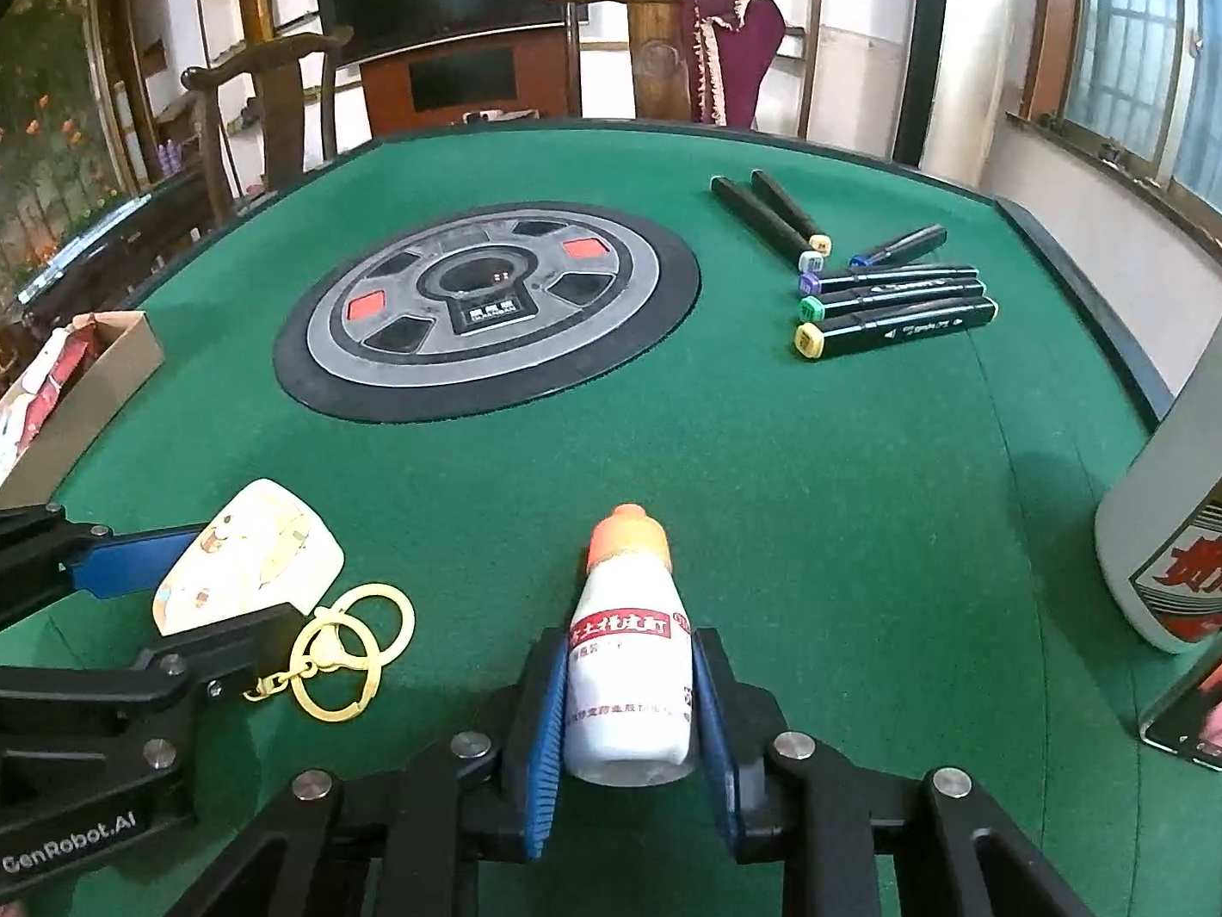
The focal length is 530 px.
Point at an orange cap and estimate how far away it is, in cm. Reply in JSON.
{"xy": [629, 528], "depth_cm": 13.1}
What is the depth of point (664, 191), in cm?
34.1
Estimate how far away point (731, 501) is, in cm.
16.0
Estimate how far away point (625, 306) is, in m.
0.229
